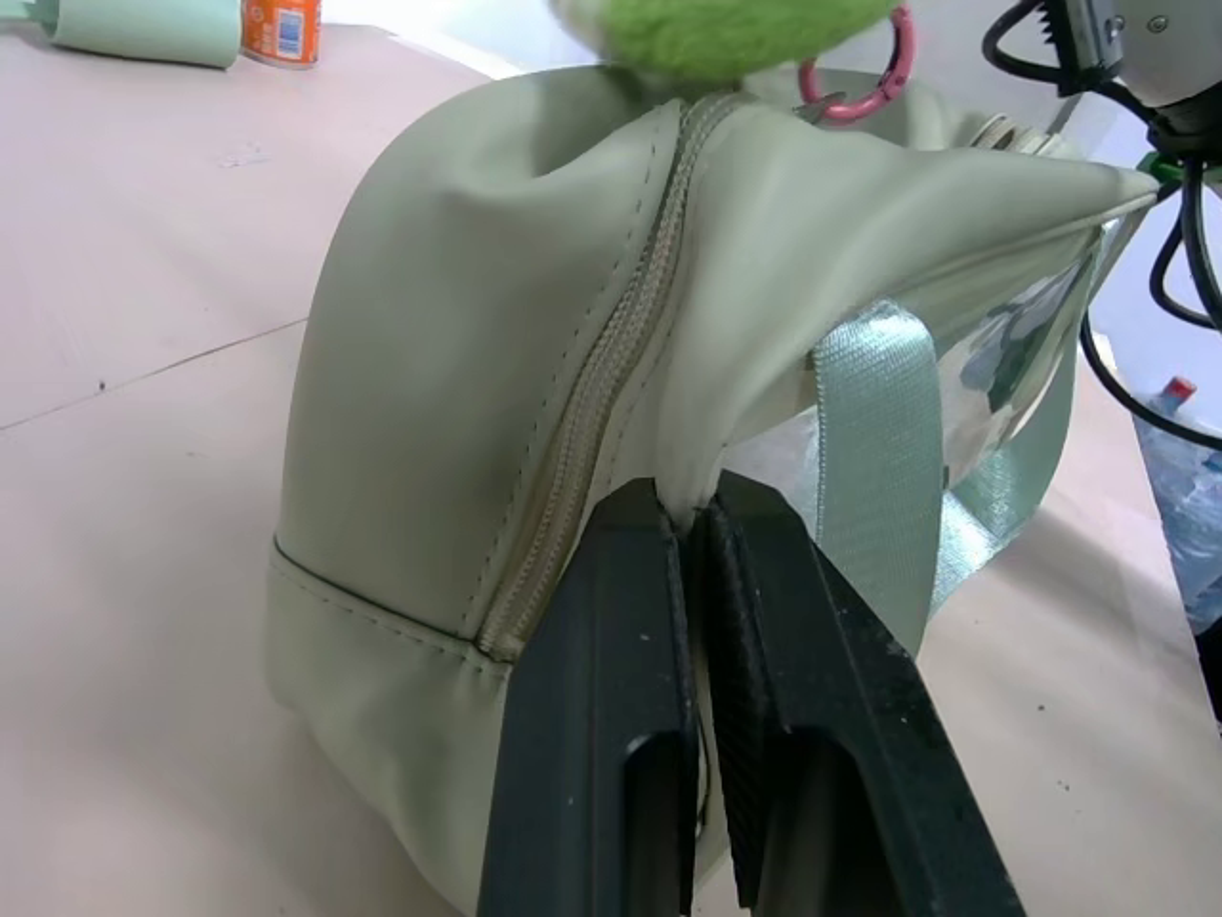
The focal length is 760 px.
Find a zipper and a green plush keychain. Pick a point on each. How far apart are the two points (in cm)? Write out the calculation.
Zipper: pixel (562, 488), depth: about 11.0 cm
Green plush keychain: pixel (680, 39), depth: about 10.9 cm
Gap across the image: about 6.8 cm
Depth gap = 11.0 - 10.9 = 0.1 cm
Total distance = sqrt(gap across the image^2 + depth gap^2) = sqrt(6.8^2 + 0.1^2) = 6.8 cm
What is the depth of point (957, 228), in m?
0.114
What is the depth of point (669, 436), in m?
0.096
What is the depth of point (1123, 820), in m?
0.227
